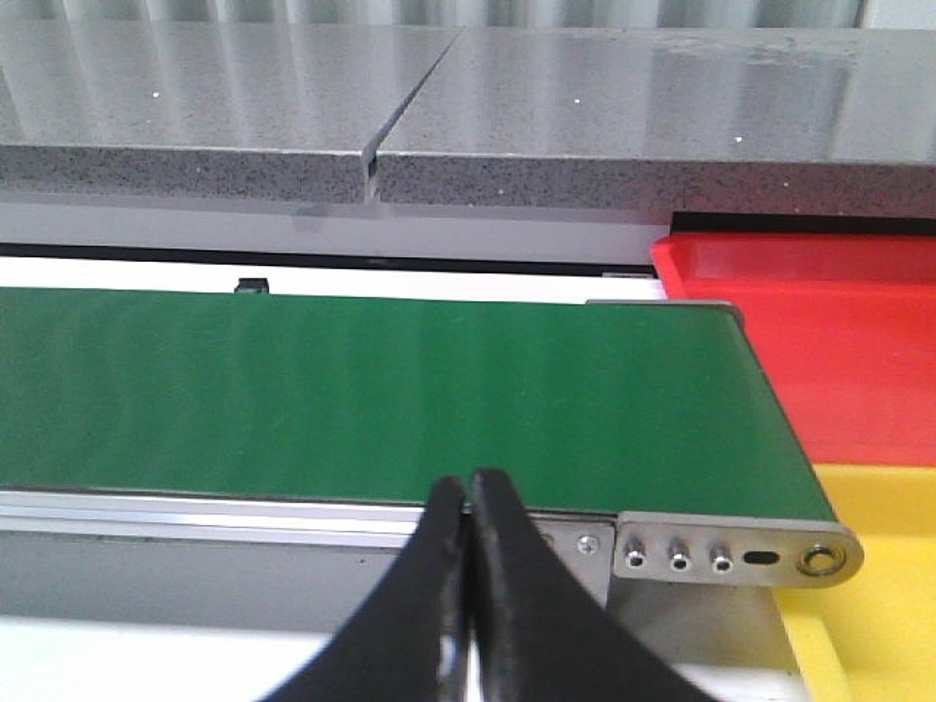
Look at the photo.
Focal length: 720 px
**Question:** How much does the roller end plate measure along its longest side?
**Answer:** About 0.081 m

